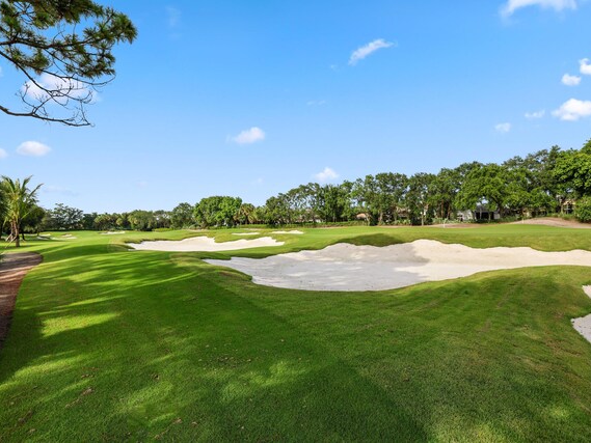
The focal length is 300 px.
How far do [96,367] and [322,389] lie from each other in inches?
145

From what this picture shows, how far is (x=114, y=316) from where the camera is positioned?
24.7 ft

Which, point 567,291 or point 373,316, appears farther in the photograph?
point 567,291

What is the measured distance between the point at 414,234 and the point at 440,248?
9.51ft

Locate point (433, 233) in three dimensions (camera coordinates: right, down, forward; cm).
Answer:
(1129, 103, 2456)

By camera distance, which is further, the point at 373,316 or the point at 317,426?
the point at 373,316

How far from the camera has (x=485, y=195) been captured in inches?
2582

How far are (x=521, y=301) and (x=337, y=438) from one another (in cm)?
925

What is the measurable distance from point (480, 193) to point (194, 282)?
70.2m

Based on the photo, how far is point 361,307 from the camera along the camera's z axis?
825 cm

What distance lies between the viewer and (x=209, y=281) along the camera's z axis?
11168 mm

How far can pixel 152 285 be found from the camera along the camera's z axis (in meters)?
10.8

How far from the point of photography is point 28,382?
4621 mm

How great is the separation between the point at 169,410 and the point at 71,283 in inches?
420

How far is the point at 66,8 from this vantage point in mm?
6145

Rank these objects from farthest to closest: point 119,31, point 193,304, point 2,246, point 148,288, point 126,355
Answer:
point 2,246 > point 148,288 > point 193,304 > point 119,31 > point 126,355

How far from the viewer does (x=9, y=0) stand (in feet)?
19.1

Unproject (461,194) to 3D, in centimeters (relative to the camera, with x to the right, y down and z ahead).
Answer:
(3885, -627, 7022)

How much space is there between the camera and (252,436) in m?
3.26

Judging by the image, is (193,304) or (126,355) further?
(193,304)

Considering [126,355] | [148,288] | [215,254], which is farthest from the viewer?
[215,254]

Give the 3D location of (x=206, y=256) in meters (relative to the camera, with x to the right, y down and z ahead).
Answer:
(-6.13, 2.44, 20.80)

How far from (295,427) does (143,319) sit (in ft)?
17.6
